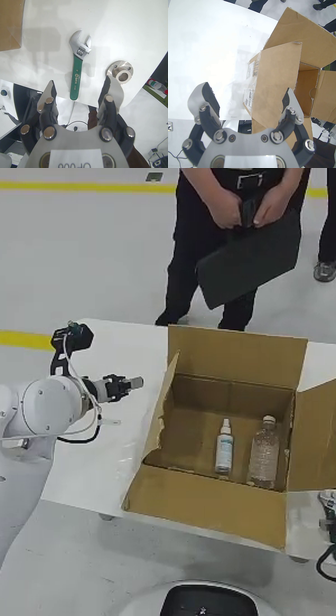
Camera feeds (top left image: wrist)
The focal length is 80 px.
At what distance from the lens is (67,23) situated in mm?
125

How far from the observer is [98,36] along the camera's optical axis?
0.14 m

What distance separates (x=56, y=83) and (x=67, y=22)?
0.13 m

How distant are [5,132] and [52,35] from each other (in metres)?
2.05

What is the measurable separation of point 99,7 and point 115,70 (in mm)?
112

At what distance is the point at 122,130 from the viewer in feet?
0.23

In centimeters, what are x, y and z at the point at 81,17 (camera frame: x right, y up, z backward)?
(-0.4, 11.4, -12.1)

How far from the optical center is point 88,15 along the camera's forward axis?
0.395 ft

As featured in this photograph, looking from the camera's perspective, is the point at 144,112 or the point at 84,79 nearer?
the point at 84,79

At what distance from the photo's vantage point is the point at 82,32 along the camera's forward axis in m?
0.13

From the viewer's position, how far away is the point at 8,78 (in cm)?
17.4

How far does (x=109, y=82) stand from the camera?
0.10m

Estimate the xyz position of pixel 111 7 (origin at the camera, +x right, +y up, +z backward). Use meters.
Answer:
(0.045, 0.127, -0.115)

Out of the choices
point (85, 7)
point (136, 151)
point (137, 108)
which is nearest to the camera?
point (85, 7)

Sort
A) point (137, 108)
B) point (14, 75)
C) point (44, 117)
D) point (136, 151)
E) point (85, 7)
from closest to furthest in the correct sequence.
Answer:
point (44, 117), point (85, 7), point (14, 75), point (136, 151), point (137, 108)

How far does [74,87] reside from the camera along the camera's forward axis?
0.585 ft

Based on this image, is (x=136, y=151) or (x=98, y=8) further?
(x=136, y=151)

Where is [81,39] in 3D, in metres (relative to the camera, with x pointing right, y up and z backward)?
(-0.006, 0.083, -0.138)

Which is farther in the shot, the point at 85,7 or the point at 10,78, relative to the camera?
the point at 10,78

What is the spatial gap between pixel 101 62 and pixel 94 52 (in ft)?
0.08

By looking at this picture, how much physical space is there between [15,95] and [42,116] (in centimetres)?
66.0

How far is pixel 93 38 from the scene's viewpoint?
137 mm

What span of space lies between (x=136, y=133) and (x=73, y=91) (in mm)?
1736
